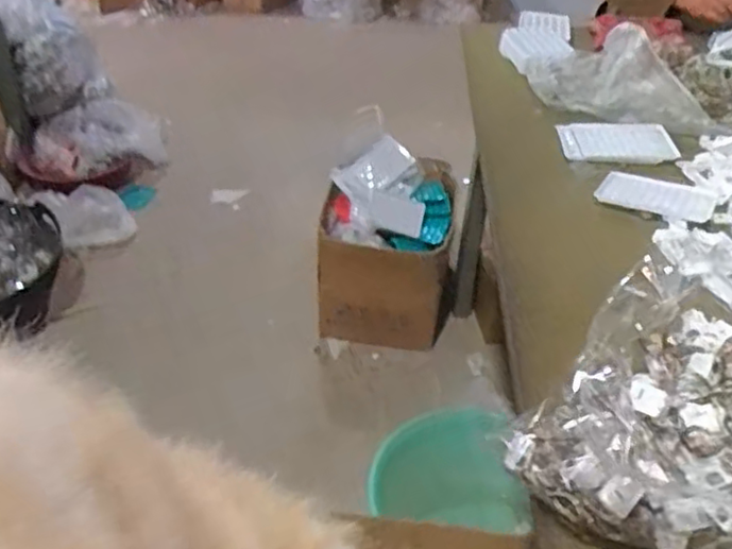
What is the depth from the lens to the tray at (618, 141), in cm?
96.9
